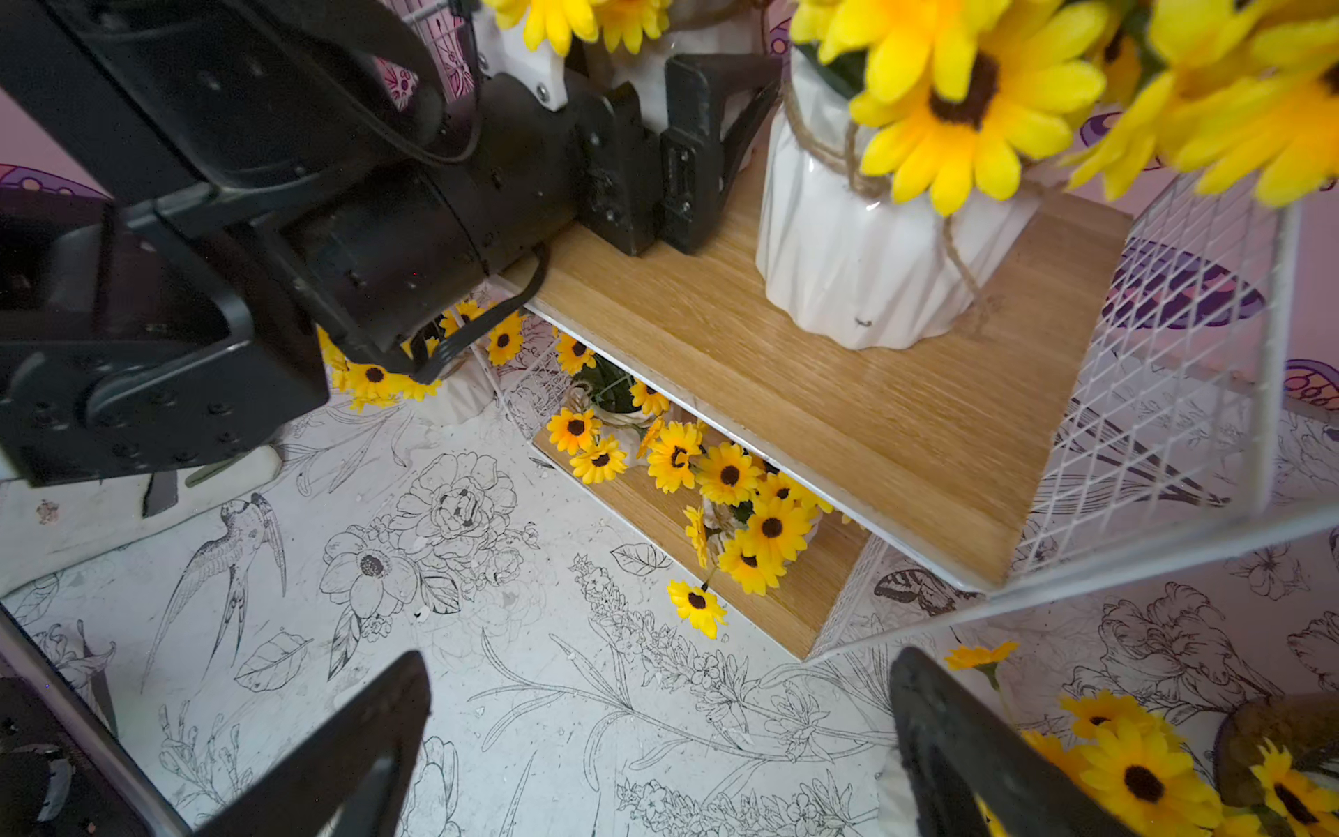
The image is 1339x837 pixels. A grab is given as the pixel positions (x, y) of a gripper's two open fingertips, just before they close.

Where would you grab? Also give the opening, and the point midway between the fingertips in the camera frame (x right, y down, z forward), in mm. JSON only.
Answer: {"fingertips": [[675, 638], [716, 579]], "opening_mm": 42, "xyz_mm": [24, 115, 295]}

